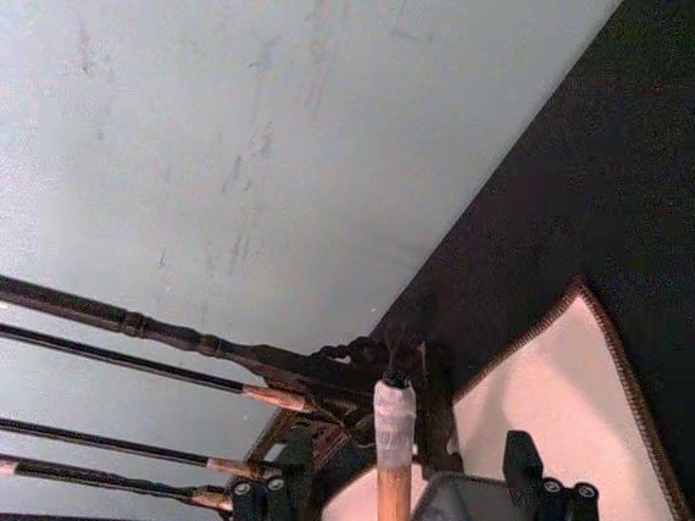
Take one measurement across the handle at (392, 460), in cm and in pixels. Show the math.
Actual span ≈ 1.2 cm
Edges: (377, 460), (411, 460)
Apparent span = 411 - 377 = 34 px
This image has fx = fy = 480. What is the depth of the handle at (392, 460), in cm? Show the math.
Distance = focal length * actual span / apparent span = 480 * 1.2 / 34 = 16.9 cm
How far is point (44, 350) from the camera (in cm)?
54.4
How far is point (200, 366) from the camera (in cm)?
57.8
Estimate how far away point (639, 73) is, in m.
0.253
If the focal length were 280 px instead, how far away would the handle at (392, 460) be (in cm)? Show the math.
Distance = focal length * actual span / apparent span = 280 * 1.2 / 34 = 9.9 cm
